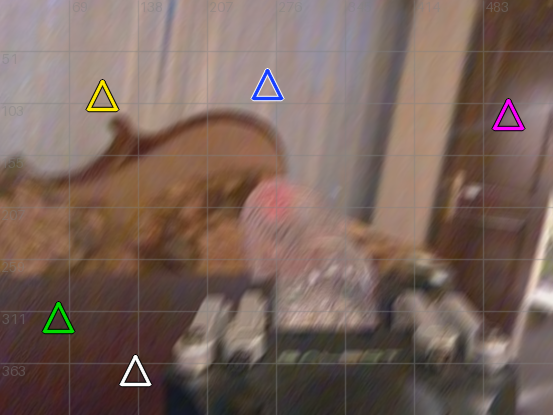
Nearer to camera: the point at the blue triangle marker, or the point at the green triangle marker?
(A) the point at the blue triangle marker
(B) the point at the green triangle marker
(B) the point at the green triangle marker
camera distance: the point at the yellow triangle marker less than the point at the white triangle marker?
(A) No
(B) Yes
(A) No
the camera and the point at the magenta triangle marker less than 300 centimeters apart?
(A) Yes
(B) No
(A) Yes
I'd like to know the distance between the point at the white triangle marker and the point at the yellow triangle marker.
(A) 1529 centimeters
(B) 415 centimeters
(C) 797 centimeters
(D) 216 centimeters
(D) 216 centimeters
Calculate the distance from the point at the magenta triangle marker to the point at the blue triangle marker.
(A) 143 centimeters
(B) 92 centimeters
(A) 143 centimeters
